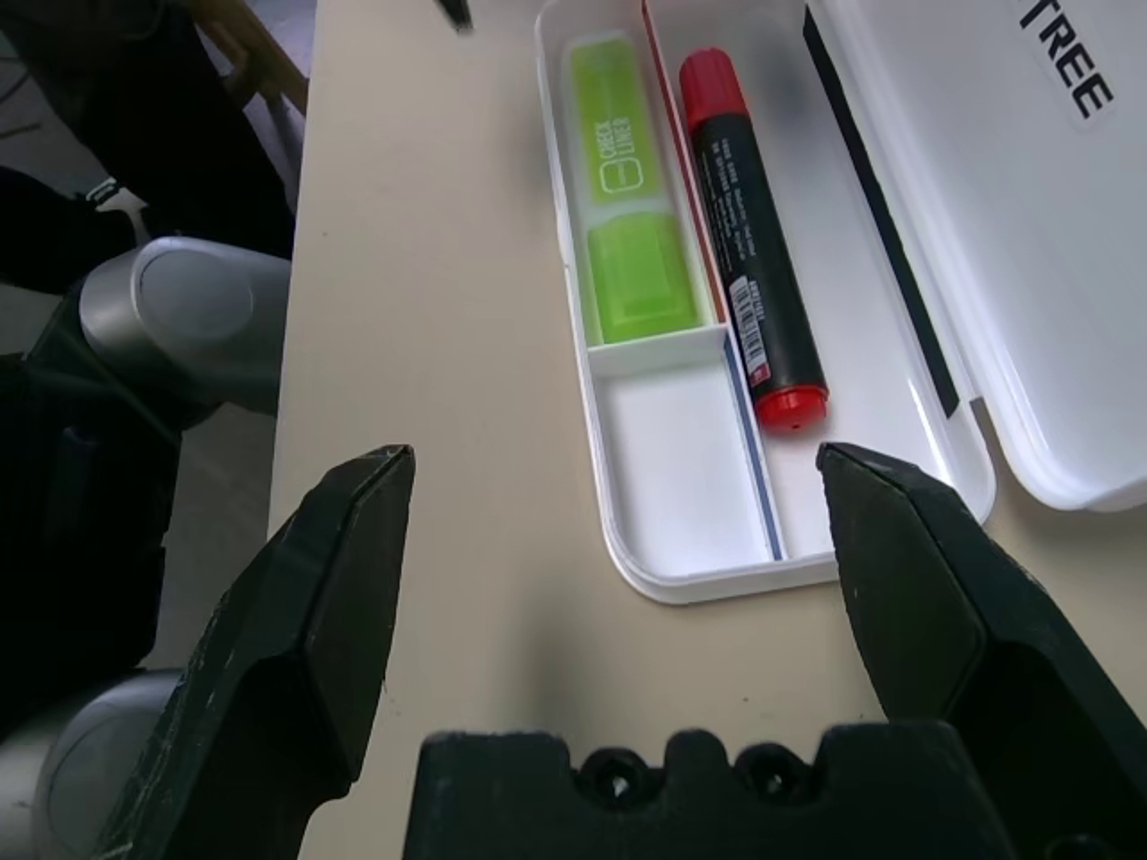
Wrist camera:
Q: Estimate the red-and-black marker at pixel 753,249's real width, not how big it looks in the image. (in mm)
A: 17
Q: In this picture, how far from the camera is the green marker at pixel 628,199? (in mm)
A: 194
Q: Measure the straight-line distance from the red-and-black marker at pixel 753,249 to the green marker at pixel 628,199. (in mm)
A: 38
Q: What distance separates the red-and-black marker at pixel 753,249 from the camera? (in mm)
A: 179
